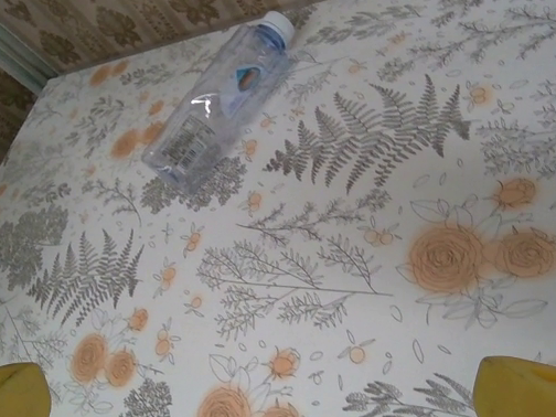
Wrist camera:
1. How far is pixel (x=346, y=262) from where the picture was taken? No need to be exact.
Somewhere near 29 cm.
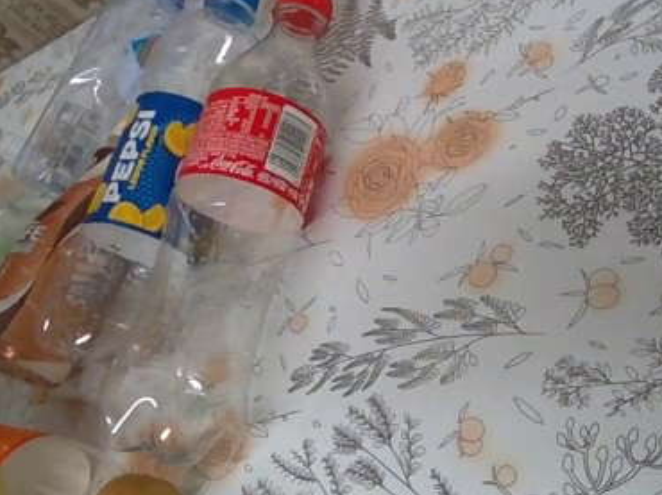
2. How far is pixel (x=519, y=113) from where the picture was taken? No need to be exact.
Somewhere near 30 cm.
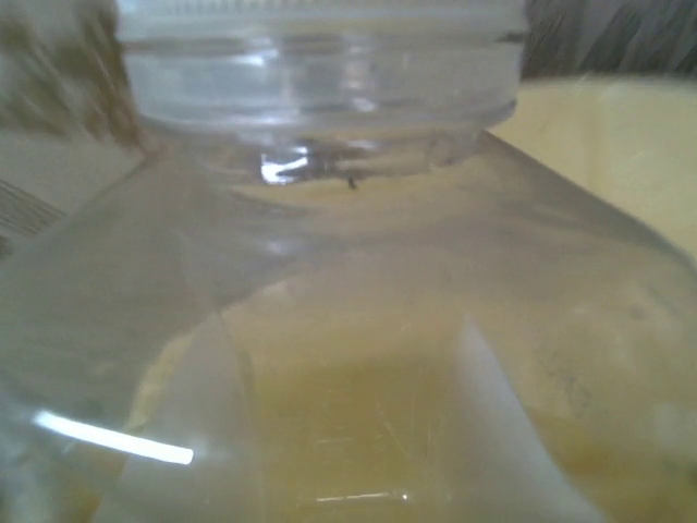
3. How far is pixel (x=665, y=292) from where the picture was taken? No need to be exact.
Somewhere near 14 cm.
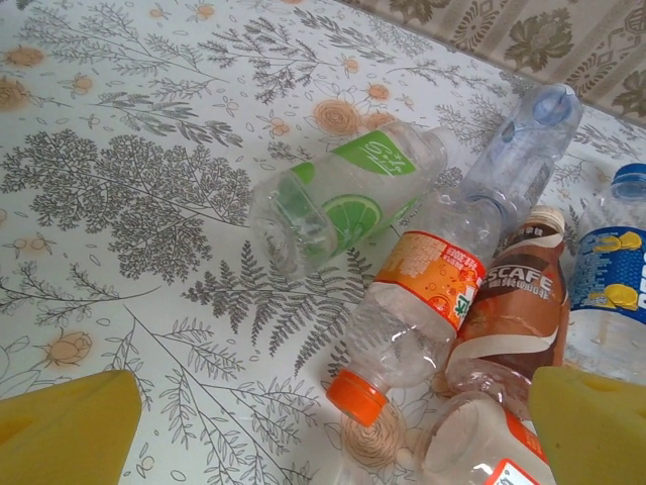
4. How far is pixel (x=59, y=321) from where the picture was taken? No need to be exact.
Somewhere near 22 cm.
